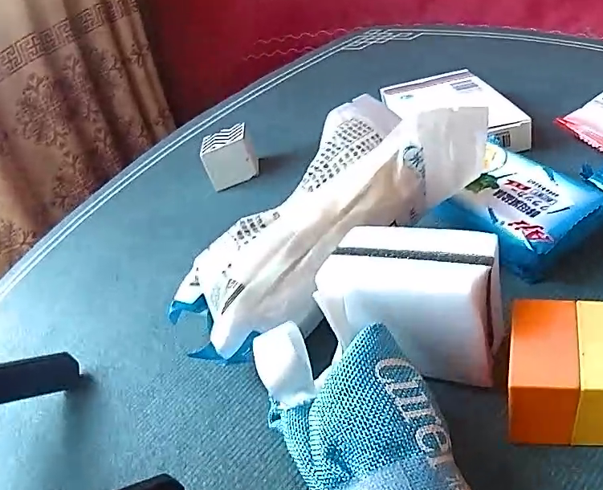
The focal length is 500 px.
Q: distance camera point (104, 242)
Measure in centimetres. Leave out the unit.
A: 34.0
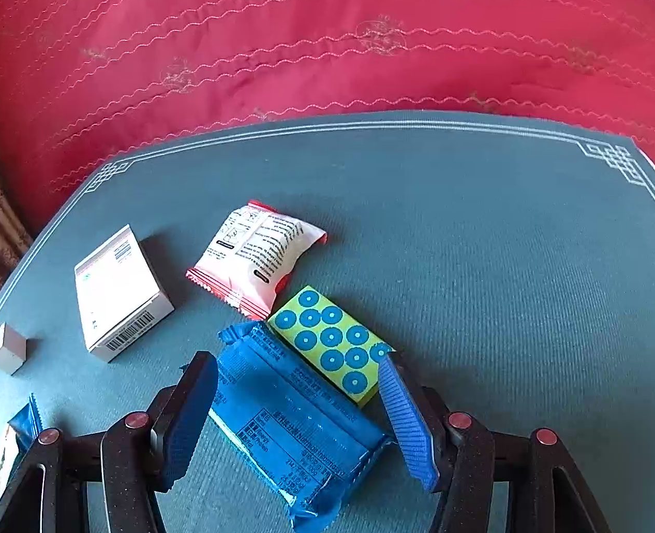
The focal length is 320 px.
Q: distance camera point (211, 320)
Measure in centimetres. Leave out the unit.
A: 17.5
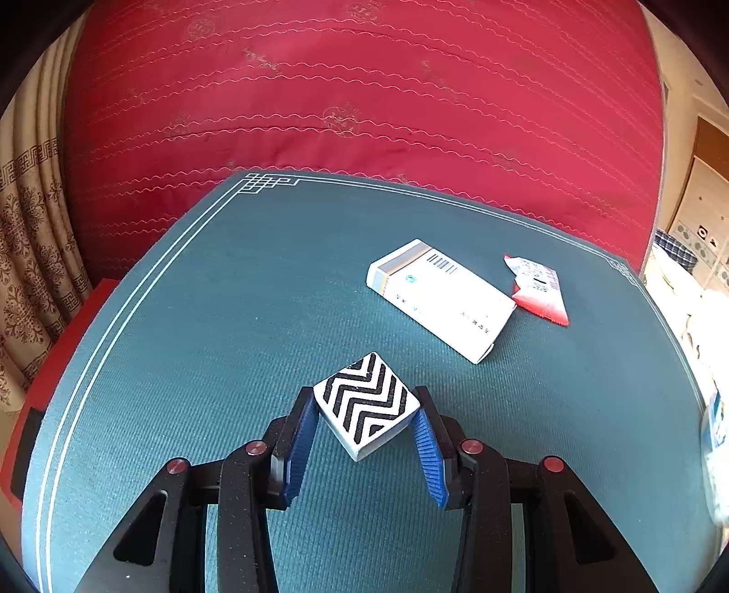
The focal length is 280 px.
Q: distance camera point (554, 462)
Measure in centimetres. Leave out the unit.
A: 6.2
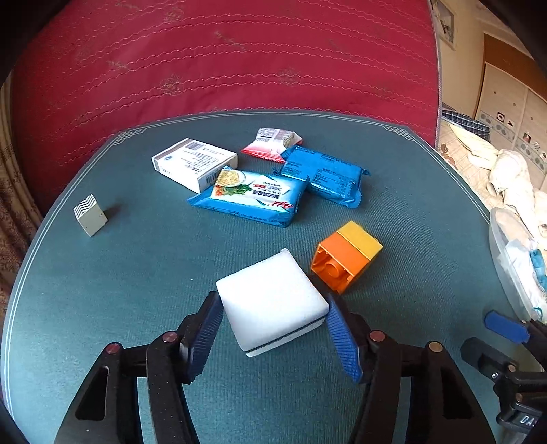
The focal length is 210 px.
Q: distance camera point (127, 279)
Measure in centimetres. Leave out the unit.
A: 14.4
